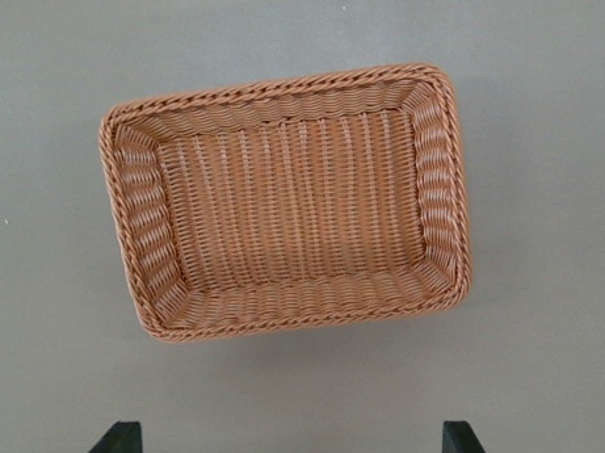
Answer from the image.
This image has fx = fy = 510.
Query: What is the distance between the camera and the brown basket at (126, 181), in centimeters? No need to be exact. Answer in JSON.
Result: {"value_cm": 52}
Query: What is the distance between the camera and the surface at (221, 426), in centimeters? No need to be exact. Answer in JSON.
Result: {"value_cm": 61}
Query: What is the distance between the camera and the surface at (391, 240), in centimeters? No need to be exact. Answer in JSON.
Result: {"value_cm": 55}
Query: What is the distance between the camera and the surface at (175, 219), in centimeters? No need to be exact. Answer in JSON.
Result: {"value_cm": 56}
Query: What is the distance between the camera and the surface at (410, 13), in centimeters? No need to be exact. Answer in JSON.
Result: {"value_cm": 52}
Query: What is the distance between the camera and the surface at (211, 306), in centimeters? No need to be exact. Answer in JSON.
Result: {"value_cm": 55}
